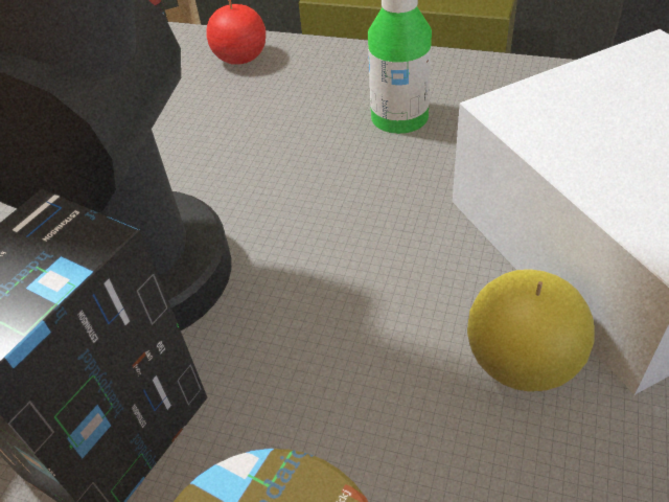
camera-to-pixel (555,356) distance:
38.8 cm
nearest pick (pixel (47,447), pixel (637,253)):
pixel (47,447)
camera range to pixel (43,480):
36.9 cm
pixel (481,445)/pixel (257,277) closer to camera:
pixel (481,445)
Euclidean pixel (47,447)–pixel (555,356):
27.6 cm
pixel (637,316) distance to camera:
39.4 cm
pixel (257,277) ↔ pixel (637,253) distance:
27.0 cm
